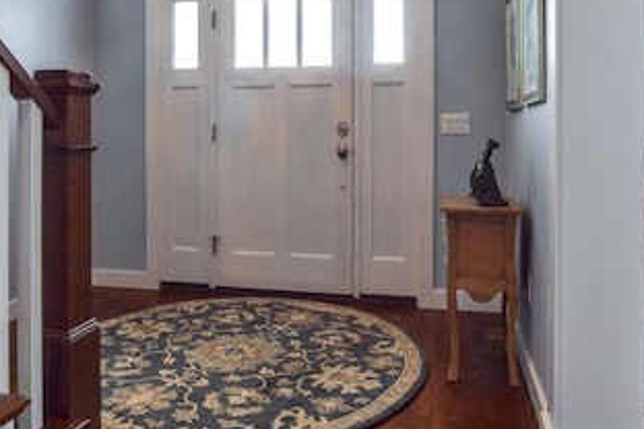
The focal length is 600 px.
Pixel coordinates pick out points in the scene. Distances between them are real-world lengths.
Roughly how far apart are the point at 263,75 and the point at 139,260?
1.48m

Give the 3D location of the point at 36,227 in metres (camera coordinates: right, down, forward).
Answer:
(-0.74, 0.03, 1.57)

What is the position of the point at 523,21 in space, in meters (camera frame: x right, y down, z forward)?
(0.85, -0.82, 2.47)

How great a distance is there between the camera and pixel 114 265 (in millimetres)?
4076

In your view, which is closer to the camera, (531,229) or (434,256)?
(531,229)

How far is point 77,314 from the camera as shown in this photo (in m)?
1.71

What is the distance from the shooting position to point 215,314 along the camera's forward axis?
3386 millimetres

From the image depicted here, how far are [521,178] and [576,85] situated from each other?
117cm

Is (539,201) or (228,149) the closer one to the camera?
(539,201)

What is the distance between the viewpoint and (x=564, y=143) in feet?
5.79

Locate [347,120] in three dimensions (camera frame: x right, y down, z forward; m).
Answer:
(0.15, -0.58, 3.61)

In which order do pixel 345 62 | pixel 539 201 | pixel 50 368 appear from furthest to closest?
1. pixel 345 62
2. pixel 539 201
3. pixel 50 368

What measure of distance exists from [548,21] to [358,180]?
73.1 inches

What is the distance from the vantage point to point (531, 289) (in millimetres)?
2561

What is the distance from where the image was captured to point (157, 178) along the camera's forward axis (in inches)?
155

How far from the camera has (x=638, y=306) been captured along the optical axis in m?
1.80

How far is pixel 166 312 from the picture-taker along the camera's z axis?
11.2 ft

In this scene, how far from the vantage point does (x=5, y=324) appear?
4.90 feet

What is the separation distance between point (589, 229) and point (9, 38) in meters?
2.98

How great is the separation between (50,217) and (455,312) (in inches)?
64.7

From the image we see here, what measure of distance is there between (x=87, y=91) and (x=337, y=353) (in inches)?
66.1

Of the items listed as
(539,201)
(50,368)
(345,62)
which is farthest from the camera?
(345,62)
